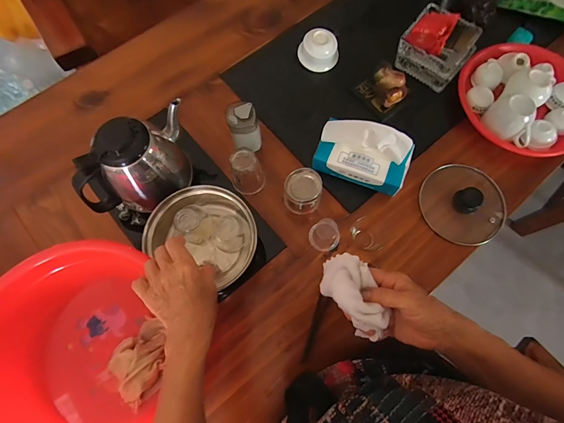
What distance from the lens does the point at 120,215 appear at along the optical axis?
58.3cm

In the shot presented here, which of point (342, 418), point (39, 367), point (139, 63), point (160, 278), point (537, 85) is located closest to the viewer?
point (342, 418)

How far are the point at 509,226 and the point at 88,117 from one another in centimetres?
141.4

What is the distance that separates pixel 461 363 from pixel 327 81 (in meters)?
0.58

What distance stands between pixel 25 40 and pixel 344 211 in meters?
1.48

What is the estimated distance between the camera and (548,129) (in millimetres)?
561

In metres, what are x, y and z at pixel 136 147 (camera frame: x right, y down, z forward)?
(-0.207, -0.091, 0.473)

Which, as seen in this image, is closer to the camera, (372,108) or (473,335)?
(473,335)

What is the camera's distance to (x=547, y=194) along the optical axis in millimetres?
1239

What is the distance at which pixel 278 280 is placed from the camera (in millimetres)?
542

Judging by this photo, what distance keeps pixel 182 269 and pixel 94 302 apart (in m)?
0.26

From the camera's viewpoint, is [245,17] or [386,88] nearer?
[386,88]

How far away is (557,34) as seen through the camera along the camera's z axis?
2.228 feet

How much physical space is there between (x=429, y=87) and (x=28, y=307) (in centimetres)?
78.0

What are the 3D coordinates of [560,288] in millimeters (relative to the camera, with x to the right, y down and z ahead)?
(1056, 290, 1164)

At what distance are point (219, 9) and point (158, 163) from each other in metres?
0.42

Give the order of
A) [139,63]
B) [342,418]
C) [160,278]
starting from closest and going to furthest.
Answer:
[342,418] < [160,278] < [139,63]

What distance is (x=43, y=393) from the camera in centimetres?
46.5

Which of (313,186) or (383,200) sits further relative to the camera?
(383,200)

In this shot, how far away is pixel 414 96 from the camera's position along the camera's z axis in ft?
2.13

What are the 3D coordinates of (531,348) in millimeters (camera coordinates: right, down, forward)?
(640, 350, 786)

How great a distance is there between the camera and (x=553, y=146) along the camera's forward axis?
0.59m

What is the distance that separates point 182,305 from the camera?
1.160 feet
